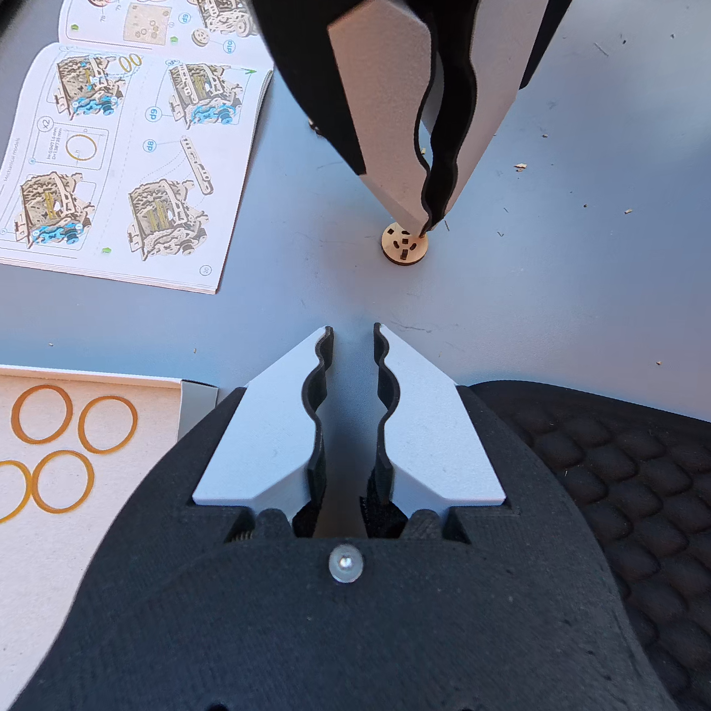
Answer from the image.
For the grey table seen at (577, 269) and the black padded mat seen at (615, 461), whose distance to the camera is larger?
the grey table
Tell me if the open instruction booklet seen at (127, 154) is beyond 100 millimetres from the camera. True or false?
true
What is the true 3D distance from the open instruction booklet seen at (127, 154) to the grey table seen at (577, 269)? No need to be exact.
266 millimetres
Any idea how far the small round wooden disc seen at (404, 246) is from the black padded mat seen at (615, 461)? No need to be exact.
139 millimetres
